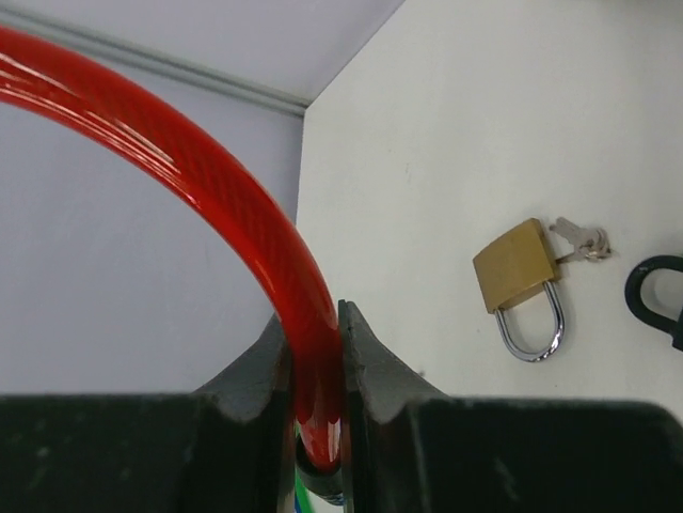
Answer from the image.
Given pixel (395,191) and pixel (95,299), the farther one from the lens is pixel (95,299).
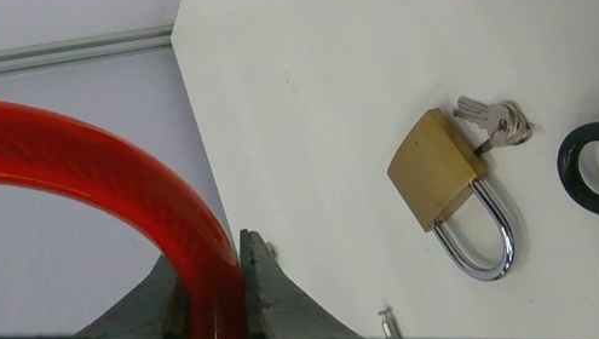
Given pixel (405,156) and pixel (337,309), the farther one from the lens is pixel (337,309).
